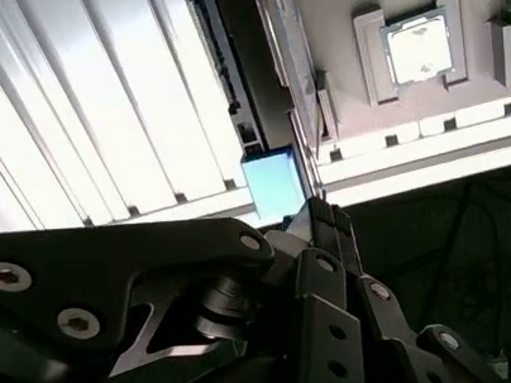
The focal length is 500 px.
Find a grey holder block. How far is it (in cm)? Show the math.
Position in the image: (381, 86)
Endpoints: (367, 13), (383, 103)
Apparent span = √((383 - 367)² + (103 - 13)²) = 91 px
Real span ≈ 5.3 cm
Distance from the camera = focal length · real span / apparent span = 500 · 5.3 / 91 = 29.1 cm
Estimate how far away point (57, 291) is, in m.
0.075
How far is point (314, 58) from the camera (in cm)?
31.1
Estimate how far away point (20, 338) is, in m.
0.067
